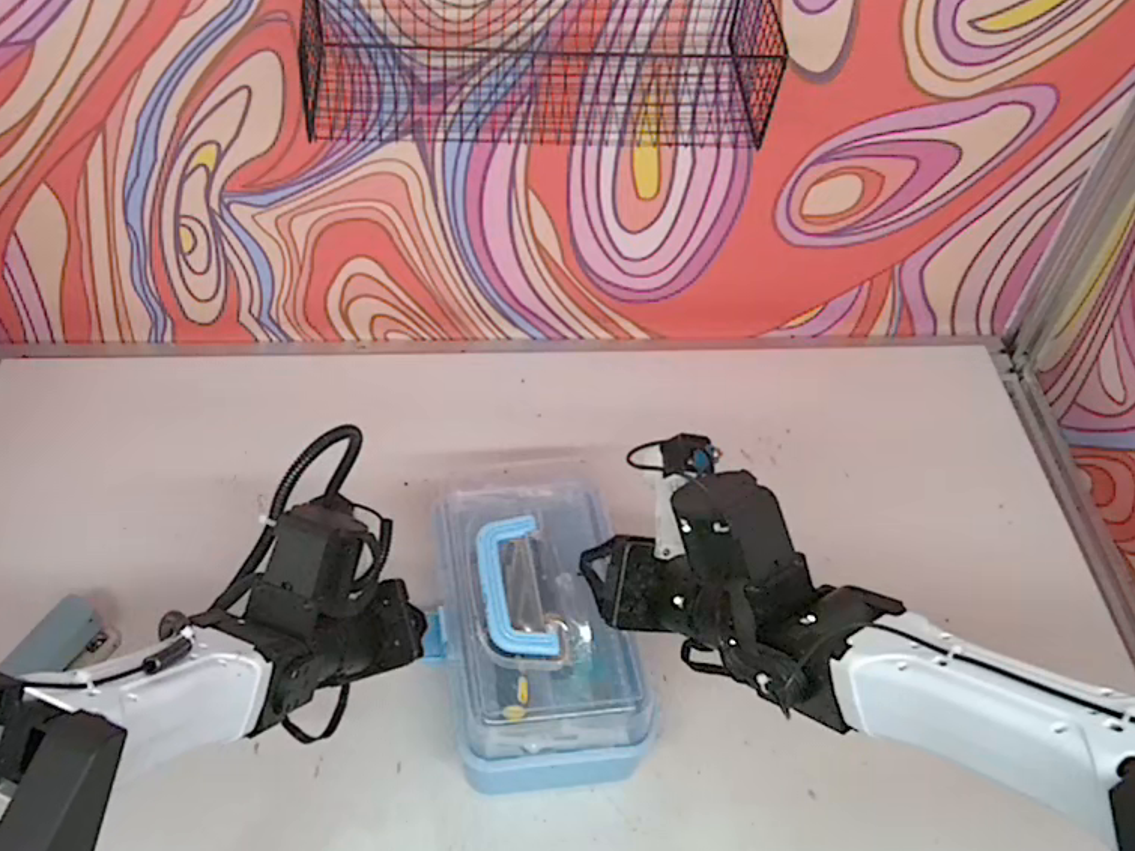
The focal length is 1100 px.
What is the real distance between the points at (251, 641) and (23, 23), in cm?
64.1
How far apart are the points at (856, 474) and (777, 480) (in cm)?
8.1
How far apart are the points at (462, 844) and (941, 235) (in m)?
0.812
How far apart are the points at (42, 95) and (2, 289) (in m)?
0.256
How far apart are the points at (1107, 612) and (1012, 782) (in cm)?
58.5
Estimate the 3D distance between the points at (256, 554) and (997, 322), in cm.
95.1
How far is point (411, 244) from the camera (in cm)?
118.3
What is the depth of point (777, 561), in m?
0.696
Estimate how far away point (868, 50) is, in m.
1.029
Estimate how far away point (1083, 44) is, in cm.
101.1
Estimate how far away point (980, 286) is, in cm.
123.7
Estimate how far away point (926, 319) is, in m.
1.277
